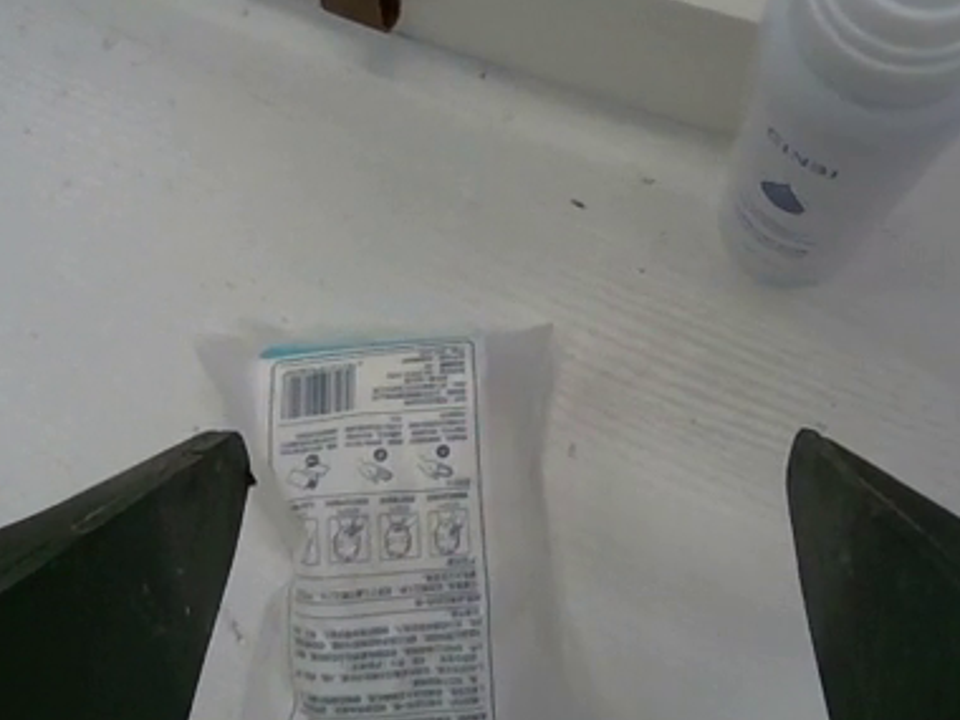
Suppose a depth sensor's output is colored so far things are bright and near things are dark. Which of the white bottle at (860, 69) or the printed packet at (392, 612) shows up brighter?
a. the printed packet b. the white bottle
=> a. the printed packet
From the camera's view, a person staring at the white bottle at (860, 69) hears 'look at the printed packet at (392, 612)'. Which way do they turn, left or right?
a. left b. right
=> a. left
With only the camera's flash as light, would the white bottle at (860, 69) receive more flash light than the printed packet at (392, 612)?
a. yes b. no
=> a. yes
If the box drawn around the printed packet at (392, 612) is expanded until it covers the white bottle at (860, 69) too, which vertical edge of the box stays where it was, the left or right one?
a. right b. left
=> b. left
